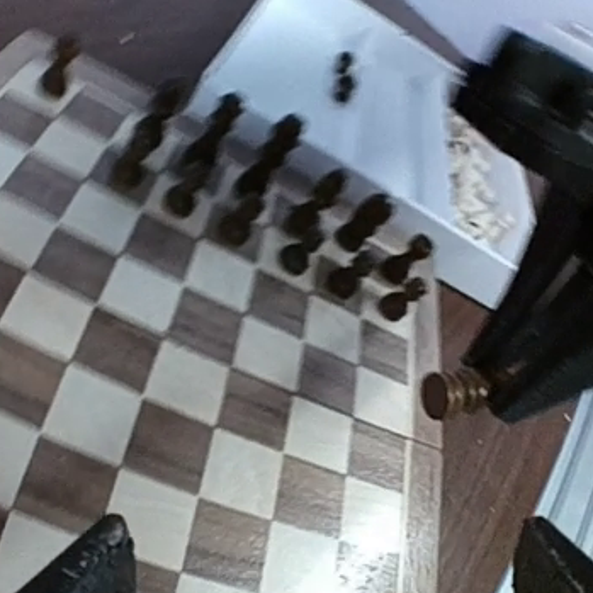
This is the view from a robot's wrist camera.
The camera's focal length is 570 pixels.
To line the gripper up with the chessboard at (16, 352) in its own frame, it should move 113 mm to the left and 22 mm down.
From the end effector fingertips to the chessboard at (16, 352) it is 146 mm.
